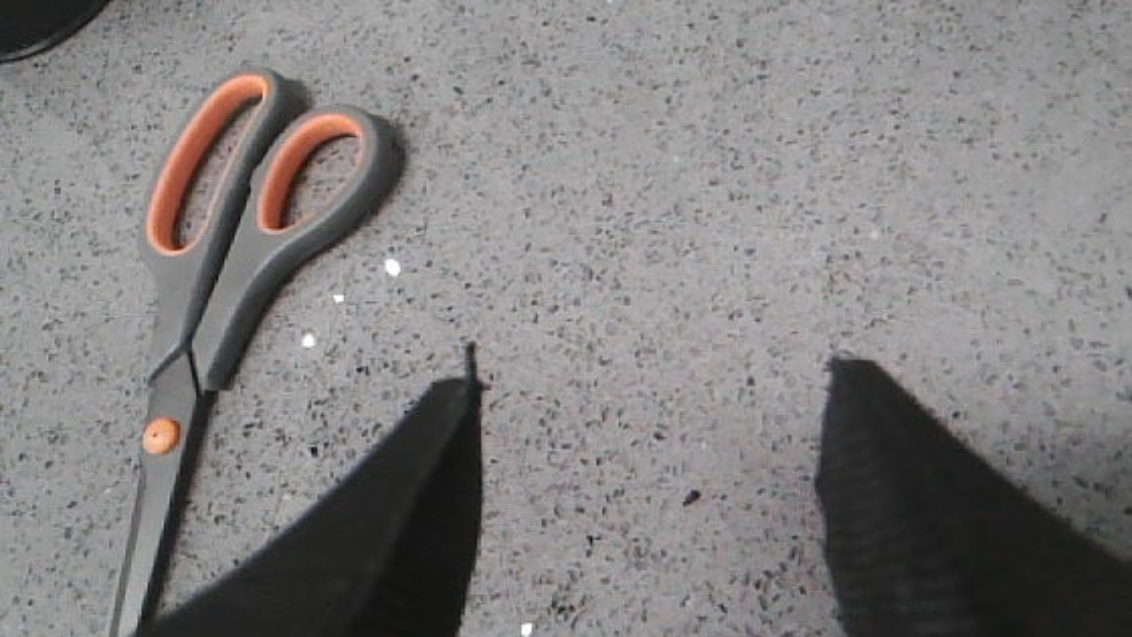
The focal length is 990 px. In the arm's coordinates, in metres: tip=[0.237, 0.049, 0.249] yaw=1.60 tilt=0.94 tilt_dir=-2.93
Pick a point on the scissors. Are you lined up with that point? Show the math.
Scissors: at (217, 280)
Where the gripper would land, going straight down: (805, 607)
Offset right in the picture: about -0.163 m
Offset up in the picture: about 0.100 m
Picture right, in the arm's axes = (cos(yaw), sin(yaw)) = (cos(1.60), sin(1.60)) = (-0.029, 1.000)
Picture up, in the arm's axes = (-sin(yaw), cos(yaw)) = (-1.000, -0.029)
Move = offset right * picture right + offset up * picture up = -0.163 * (-0.029, 1.000) + 0.100 * (-1.000, -0.029) = (-0.095, -0.166) m
Goal = tip + move = (0.237, 0.049) + (-0.095, -0.166) = (0.142, -0.117) m
Distance to move = sqrt((-0.095)^2 + (-0.166)^2) = 0.191 m
Lined up (within 0.02 m)? 0.191 >= 0.02, so no
